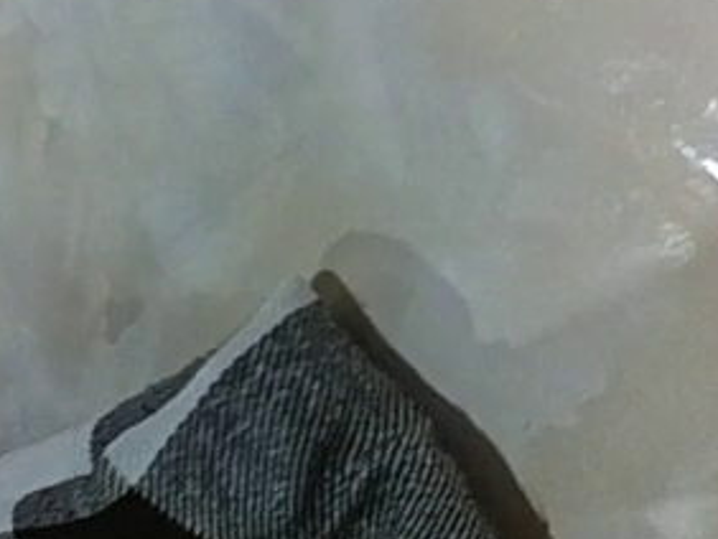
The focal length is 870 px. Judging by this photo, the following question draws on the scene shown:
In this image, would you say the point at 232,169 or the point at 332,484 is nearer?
the point at 332,484

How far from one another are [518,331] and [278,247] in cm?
3.6

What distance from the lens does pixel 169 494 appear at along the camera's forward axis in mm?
103

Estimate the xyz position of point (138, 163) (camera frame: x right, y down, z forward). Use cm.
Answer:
(-3.4, -1.6, 13.0)

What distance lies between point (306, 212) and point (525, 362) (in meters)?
0.04

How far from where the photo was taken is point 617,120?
89 millimetres

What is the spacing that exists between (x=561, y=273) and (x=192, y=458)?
1.87 inches

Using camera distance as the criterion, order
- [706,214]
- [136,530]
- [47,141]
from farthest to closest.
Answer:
[47,141], [136,530], [706,214]

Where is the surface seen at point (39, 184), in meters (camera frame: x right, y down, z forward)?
(-0.057, -0.014, 0.147)

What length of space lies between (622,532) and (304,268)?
0.05 m

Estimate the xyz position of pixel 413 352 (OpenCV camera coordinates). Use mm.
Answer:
(7, 10, 108)

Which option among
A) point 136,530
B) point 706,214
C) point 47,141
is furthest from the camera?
point 47,141

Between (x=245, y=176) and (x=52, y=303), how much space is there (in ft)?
0.18

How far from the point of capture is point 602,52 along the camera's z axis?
8.8 cm

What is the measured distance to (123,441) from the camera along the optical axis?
11.0 centimetres

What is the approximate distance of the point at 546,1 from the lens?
0.09 m

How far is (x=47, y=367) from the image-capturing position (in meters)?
0.15

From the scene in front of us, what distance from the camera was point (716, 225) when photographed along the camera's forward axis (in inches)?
3.34

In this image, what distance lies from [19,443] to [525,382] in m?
0.11

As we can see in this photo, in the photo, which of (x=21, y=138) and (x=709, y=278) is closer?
(x=709, y=278)

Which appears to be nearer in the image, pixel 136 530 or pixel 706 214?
pixel 706 214

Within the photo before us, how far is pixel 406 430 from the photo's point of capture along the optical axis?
0.323 feet

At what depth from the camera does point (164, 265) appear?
131 millimetres
